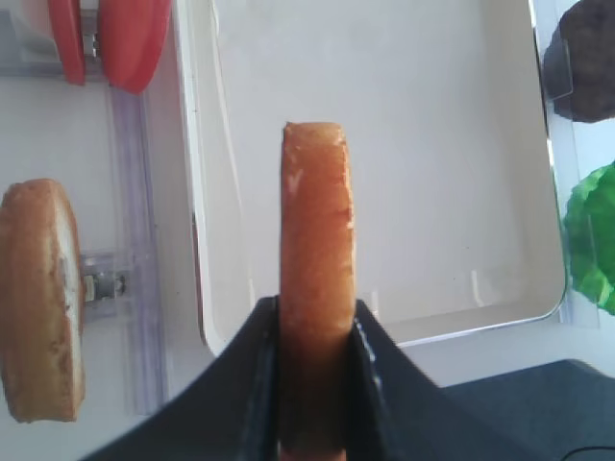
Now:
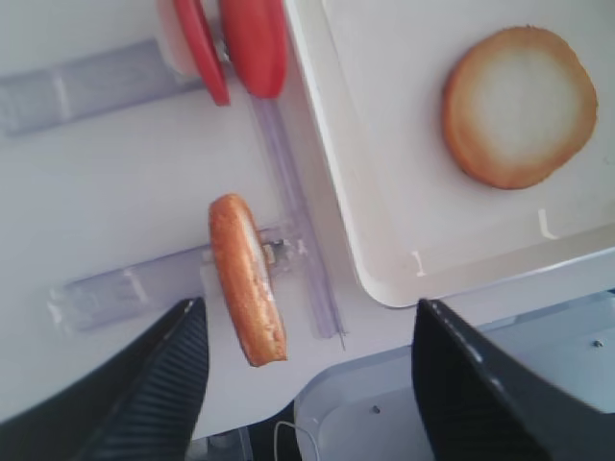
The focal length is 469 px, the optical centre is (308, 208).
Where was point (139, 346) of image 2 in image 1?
on the gripper
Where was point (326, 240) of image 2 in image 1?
[169, 282]
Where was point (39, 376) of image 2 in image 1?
out of view
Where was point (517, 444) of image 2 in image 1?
on the gripper
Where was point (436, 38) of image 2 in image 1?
[322, 96]
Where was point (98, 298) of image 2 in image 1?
out of view
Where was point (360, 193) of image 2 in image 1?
[221, 234]
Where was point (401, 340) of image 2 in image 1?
hidden
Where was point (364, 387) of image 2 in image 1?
out of view
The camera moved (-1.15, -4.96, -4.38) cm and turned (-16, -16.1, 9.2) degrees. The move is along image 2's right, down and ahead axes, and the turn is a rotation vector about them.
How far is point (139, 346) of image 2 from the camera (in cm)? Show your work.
Match in image 1: it moves with the camera, so can't triangulate
Depth by eye ≈ 9.1 cm
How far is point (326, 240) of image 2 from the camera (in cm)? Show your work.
Match in image 1: (169, 282)
Lens distortion: small
With the camera's turn undone = (169, 282) rotated by (16, 16.1, -9.2) degrees = (308, 159)
Disparity in y = 159 - 240 = -81 px
Pixels from centre = 159 - 208 = -49 px
Depth = (focal length * move down - pixels from centre * move ahead) / disparity = (469 * (-4.96) - (-49) * (-4.38)) / (-81) = (-2326.24 - 214.62) / (-81) = -2540.86 / (-81) = 31.4 cm
